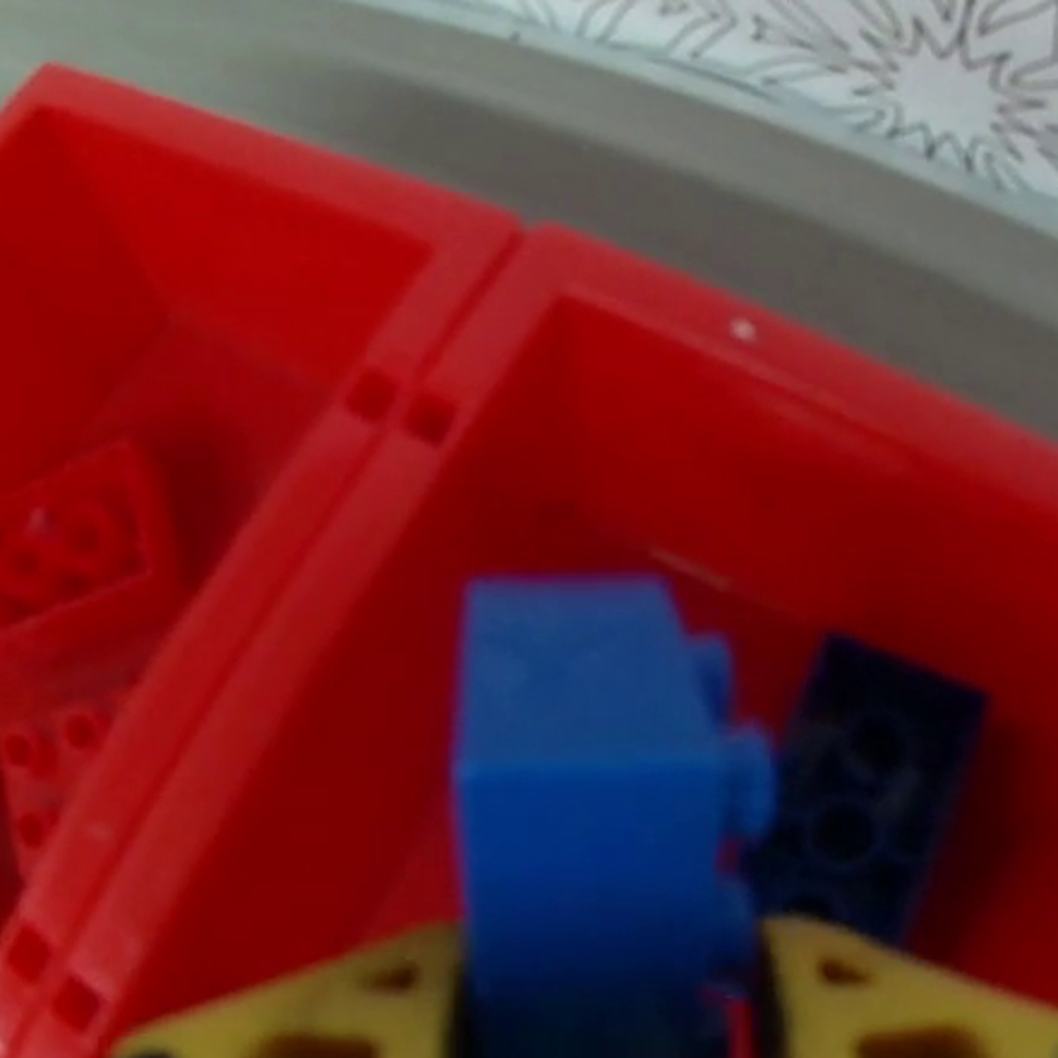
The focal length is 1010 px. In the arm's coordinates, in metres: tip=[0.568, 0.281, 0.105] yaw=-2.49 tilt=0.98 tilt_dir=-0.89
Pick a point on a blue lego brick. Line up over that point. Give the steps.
Blue lego brick: at (605, 776)
Going straight down, the gripper lands at: (648, 965)
Error right in the image ≈ -0.002 m
Error up in the image ≈ 0.014 m
Image right, in the arm's axes = (cos(yaw), sin(yaw)) = (cos(-2.49), sin(-2.49)) = (-0.795, -0.606)
Image up, in the arm's axes = (-sin(yaw), cos(yaw)) = (0.606, -0.795)
Move = error right × image right + error up × image up = -0.002 × (-0.795, -0.606) + 0.014 × (0.606, -0.795) = (0.010, -0.010) m
New position = tip + move = (0.568, 0.281) + (0.010, -0.010) = (0.578, 0.271) m
Distance to move = √(0.010² + (-0.010)²) = 0.014 m
Lined up before moving (within 0.02 m)? 0.014 < 0.02, so yes
